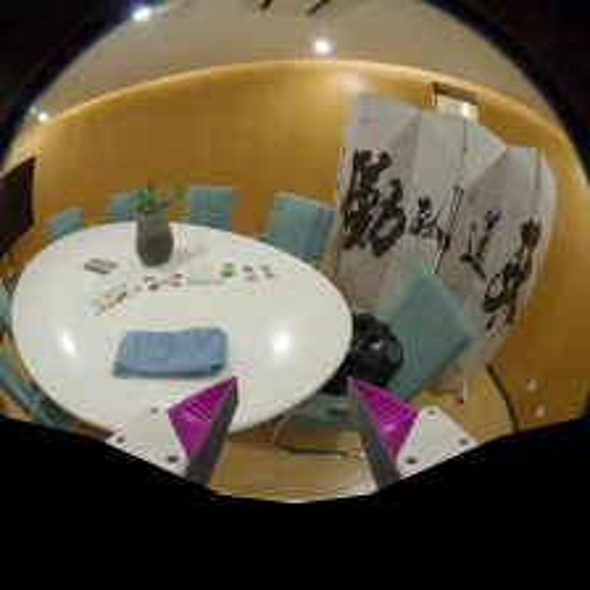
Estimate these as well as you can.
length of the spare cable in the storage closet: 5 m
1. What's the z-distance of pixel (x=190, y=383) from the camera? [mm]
519
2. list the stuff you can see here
table, teal chairs, plant in a dark vase, folded blue cloth, small colorful items, black bag-like item, folding screen
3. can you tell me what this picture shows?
a gripper with two purple-ridged fingers is facing a white table with a folded blue cloth, a potted plant and some small items on it, with teal chairs around it and a folding screen with black calligraphy to the right.
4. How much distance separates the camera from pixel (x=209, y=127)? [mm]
2330
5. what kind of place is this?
it looks like a meeting room with wood-toned walls and a big table.
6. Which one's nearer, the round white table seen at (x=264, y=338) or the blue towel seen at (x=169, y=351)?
blue towel
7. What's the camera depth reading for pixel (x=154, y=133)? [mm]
2147
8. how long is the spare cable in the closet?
the spare cable is 5 m long.
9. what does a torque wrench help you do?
it lets you tighten a bolt or nut to a specific torque.
